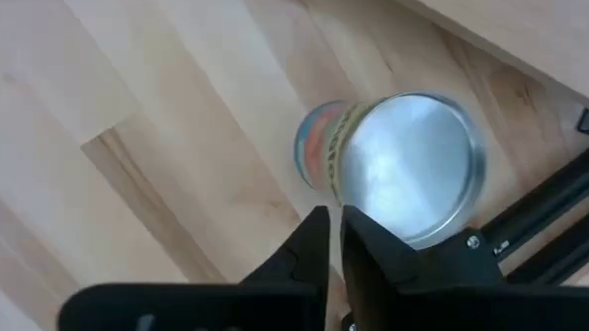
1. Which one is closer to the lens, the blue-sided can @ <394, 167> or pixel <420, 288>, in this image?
pixel <420, 288>
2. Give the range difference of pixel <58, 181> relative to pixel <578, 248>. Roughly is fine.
-38 millimetres
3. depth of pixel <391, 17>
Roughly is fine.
211 millimetres
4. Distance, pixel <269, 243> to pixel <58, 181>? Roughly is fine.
131 millimetres
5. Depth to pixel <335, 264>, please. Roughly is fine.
220 millimetres
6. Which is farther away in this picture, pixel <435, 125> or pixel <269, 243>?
pixel <269, 243>
